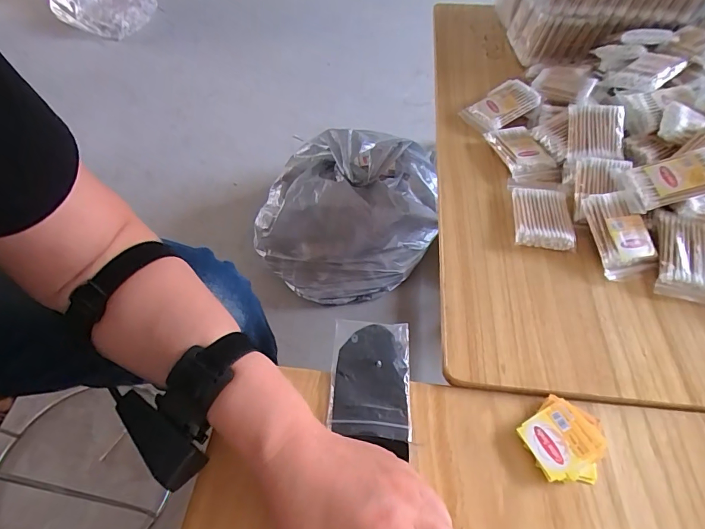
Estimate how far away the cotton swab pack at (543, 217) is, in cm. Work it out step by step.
Endpoints: (513, 219), (572, 220)
Real span: about 6.3 cm
Span in the image = sqrt((572 - 513)^2 + (220 - 219)^2) = 59 px
Focal length: about 410 px
Depth = focal length * real span / span in the image = 410 * 6.3 / 59 = 43.8 cm
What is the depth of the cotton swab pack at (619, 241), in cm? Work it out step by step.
Endpoints: (606, 193), (633, 275)
Real span: about 8.6 cm
Span in the image = sqrt((633 - 606)^2 + (275 - 193)^2) = 86 px
Depth = focal length * real span / span in the image = 410 * 8.6 / 86 = 41.0 cm
